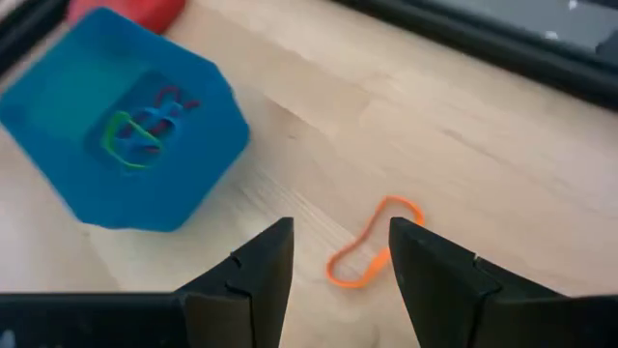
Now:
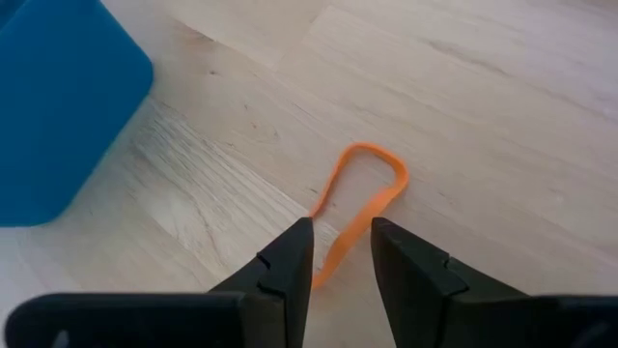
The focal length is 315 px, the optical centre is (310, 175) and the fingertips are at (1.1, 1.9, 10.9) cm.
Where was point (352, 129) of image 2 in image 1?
[388, 185]
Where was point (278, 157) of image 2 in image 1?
[336, 199]
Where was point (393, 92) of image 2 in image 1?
[417, 162]
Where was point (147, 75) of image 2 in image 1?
[245, 135]
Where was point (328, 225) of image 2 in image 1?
[369, 248]
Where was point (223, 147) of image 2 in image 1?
[297, 189]
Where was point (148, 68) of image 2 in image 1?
[246, 130]
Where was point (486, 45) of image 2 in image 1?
[482, 137]
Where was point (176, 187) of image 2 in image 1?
[263, 214]
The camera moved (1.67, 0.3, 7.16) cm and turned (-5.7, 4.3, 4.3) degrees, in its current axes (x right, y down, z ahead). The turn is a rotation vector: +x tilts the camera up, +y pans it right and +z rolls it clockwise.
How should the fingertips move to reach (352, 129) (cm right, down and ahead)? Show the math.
In image 1: (388, 185)
Lens distortion: small
With the camera's turn undone = (388, 185) rotated by (5.7, -4.3, -4.3) degrees = (363, 149)
Disparity in y = 149 - 129 = 20 px
Pixels from centre = 149 - 175 = -26 px
Depth = (focal length × move down - pixels from centre × move ahead) / disparity = (315 × 0.3 - (-26) × 7.16) / 20 = (94.5 - (-186.16)) / 20 = 280.66 / 20 = 14.0 cm
Right of the camera = (x - centre x) × depth / focal length = (352 - 310) × 14.0 / 315 = 1.9 cm
Down from the camera = (y - centre y) × depth / focal length = (129 - 175) × 14.0 / 315 = -2.0 cm
Offset = (right, down, depth) - fingertips = (1.9, -2.0, 14.0) - (1.1, 1.9, 10.9) = (0.8, -3.9, 3.1) cm
Between the fingers? no
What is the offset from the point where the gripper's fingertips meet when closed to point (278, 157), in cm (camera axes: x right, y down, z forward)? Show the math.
In image 1: (336, 199)
Lens distortion: small
With the camera's turn undone = (336, 199) rotated by (5.7, -4.3, -4.3) degrees = (313, 166)
Disparity in x = 313 - 278 = 35 px
Pixels from centre = 313 - 310 = 3 px
Depth = (focal length × move right - pixels from centre × move ahead) / disparity = (315 × 1.67 - 3 × 7.16) / 35 = (526.05 - 21.48) / 35 = 504.57 / 35 = 14.4 cm
Right of the camera = (x - centre x) × depth / focal length = (278 - 310) × 14.4 / 315 = -1.5 cm
Down from the camera = (y - centre y) × depth / focal length = (157 - 175) × 14.4 / 315 = -0.8 cm
Offset = (right, down, depth) - fingertips = (-1.5, -0.8, 14.4) - (1.1, 1.9, 10.9) = (-2.6, -2.7, 3.5) cm
Between the fingers? no
